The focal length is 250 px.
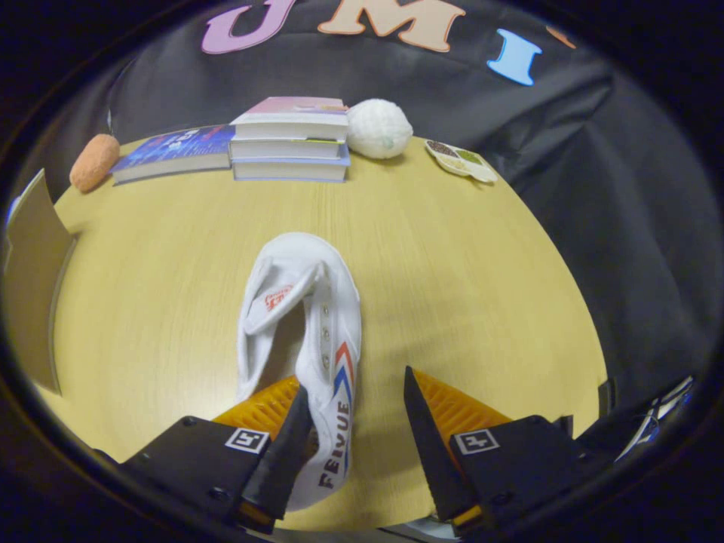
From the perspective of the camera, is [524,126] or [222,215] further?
[524,126]

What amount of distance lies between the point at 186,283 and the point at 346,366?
0.591ft

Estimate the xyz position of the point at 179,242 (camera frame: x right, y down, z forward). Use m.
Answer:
(-0.211, -0.041, 0.227)

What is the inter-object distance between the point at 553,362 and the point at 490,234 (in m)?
0.25

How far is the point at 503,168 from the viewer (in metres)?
0.67

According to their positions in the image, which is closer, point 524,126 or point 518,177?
point 524,126

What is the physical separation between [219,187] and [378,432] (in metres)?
0.39

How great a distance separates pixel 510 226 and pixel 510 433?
1.444 feet

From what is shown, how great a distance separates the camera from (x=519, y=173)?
66.9cm

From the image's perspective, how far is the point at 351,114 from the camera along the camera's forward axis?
1.105 feet

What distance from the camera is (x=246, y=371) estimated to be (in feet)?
0.39

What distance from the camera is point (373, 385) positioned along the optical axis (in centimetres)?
18.4

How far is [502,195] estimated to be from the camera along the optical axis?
0.48 meters

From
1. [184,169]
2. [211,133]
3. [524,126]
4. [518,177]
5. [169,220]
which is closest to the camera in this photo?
[169,220]

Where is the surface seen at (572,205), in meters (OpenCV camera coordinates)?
(0.746, -0.284, 0.616)

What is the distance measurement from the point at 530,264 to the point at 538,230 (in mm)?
159

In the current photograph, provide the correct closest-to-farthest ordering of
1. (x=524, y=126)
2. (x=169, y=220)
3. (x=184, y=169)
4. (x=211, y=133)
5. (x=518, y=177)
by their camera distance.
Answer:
(x=169, y=220), (x=184, y=169), (x=211, y=133), (x=524, y=126), (x=518, y=177)

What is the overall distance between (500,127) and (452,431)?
871 millimetres

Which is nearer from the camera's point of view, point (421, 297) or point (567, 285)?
point (421, 297)

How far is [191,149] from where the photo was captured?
28.5 centimetres

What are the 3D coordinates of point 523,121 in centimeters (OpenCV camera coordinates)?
(50.7, -56.8, 51.8)

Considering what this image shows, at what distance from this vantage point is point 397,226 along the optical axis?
1.054 feet

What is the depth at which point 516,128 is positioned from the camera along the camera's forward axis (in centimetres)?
55.1
